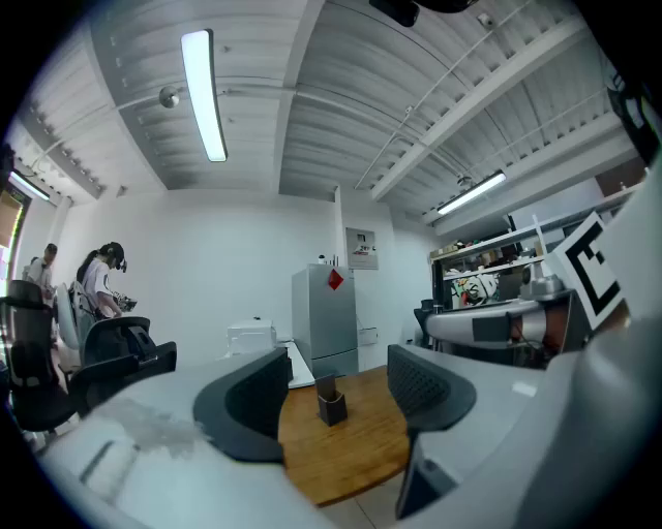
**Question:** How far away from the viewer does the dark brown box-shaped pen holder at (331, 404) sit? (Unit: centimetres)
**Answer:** 42.3

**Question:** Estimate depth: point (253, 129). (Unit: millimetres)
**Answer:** 1221

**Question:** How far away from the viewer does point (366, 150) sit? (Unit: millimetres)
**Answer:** 1569

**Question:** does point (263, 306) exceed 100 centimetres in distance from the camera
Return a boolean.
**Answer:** true

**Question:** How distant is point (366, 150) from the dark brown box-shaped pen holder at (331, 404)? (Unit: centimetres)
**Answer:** 219.2

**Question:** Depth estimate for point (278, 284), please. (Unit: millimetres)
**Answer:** 1738

